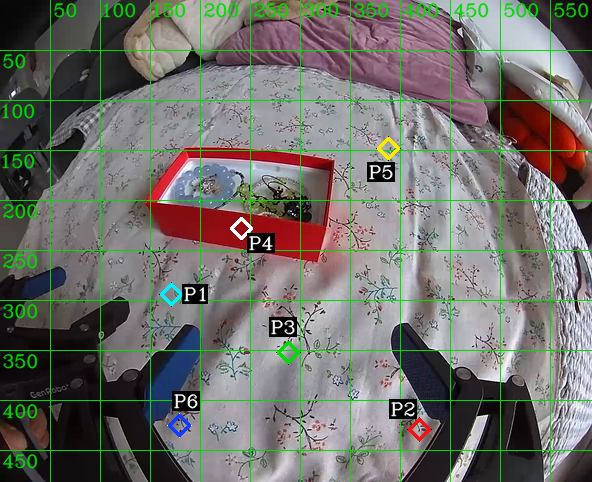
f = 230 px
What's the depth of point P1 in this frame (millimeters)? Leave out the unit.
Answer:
200
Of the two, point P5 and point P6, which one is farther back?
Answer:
point P5
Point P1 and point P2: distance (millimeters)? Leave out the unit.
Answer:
268
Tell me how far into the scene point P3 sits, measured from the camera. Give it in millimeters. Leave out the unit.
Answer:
181
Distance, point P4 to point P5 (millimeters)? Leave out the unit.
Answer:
275
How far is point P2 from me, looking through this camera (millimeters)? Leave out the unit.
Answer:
141
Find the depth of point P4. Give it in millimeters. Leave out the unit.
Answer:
196
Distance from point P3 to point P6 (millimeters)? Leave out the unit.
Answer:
118
